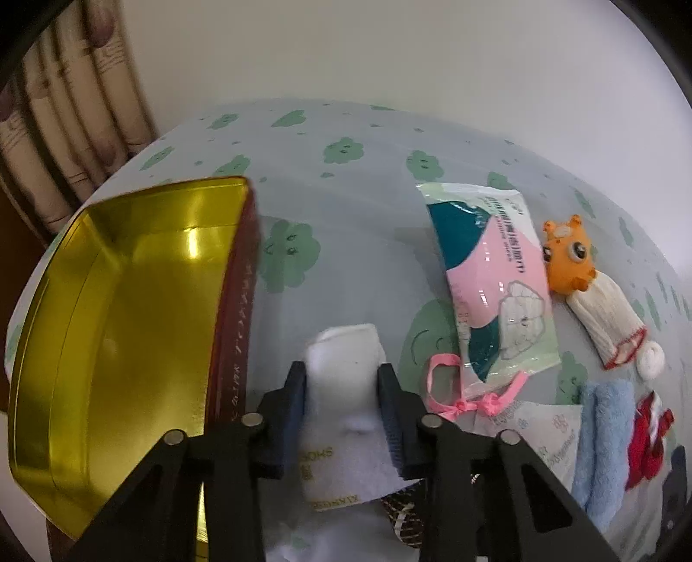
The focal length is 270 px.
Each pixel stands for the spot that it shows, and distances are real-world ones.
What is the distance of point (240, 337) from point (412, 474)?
10.3 centimetres

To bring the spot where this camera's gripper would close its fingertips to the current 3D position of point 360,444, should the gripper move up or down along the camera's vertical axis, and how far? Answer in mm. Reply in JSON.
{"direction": "down", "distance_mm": 27}

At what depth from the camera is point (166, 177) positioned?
0.26 metres

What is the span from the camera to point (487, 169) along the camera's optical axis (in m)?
0.26

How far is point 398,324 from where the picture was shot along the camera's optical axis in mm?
158

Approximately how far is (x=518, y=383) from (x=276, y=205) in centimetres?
22.8

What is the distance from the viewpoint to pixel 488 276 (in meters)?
0.13

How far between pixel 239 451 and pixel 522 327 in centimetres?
15.6

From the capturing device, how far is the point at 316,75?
1.079 feet

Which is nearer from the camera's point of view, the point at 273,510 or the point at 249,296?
the point at 273,510

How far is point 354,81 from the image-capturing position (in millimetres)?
325

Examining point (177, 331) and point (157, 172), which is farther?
point (157, 172)

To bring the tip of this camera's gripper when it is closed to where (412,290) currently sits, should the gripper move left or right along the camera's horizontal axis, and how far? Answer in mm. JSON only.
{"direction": "right", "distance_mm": 47}

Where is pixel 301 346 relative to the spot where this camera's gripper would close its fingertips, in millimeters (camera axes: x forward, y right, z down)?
(19, -23, -7)

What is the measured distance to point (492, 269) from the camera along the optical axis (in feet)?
0.44

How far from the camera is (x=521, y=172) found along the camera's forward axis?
273mm

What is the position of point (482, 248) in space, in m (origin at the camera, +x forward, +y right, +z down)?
(0.136, 0.081, -0.028)

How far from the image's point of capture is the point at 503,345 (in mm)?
132

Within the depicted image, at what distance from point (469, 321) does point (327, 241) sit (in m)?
0.11

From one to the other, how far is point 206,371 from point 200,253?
0.305ft

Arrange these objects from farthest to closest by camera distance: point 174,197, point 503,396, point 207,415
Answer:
point 174,197 → point 503,396 → point 207,415

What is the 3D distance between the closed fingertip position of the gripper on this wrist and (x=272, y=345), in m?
0.04

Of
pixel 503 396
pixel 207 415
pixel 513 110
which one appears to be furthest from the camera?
pixel 513 110

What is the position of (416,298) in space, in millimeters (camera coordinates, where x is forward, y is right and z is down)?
(169, 49, 0)

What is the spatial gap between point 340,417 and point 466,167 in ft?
0.97

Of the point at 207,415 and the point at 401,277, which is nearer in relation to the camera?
the point at 207,415

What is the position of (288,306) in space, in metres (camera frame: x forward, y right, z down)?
(0.164, -0.034, 0.005)
